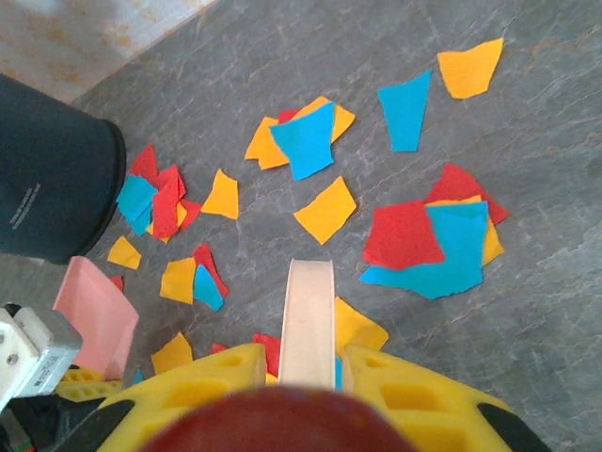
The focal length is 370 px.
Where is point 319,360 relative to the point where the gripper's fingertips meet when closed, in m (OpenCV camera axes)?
(0.005, 0.018, 0.050)

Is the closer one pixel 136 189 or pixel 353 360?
pixel 353 360

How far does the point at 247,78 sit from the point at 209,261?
0.216 meters

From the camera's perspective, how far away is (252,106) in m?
0.414

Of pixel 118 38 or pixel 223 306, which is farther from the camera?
pixel 118 38

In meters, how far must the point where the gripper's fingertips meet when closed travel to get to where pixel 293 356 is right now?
0.055

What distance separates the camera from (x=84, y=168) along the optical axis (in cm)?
46.8

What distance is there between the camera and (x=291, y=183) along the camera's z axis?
14.23 inches

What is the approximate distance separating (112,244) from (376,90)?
15.33 inches

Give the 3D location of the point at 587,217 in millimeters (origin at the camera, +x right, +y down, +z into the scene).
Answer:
(182, -4, 234)

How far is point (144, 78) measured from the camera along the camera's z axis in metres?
0.549

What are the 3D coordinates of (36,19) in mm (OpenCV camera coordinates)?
(-382, -289, 519)

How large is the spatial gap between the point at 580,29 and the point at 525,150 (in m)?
0.095

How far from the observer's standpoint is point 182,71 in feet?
1.642

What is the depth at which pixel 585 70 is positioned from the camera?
0.832 ft

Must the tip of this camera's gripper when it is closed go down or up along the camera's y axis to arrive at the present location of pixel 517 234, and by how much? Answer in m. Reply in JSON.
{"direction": "up", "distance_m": 0.027}

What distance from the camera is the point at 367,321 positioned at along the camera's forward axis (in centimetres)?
29.1

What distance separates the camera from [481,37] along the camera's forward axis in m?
0.297

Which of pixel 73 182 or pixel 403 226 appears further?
pixel 73 182

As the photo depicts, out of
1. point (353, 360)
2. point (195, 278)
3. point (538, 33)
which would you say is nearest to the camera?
point (353, 360)

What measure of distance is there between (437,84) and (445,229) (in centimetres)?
12.6

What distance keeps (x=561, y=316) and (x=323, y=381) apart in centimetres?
18.0

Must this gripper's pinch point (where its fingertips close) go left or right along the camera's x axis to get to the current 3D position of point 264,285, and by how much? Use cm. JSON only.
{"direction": "left", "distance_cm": 3.8}

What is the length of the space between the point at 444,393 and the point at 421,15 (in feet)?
1.152

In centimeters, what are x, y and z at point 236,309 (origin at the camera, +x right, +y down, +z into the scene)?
(-6.7, 8.5, 36.0)

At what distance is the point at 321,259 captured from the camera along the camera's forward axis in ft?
1.065

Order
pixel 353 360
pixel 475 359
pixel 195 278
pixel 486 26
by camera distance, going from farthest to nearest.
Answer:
pixel 195 278 → pixel 486 26 → pixel 475 359 → pixel 353 360
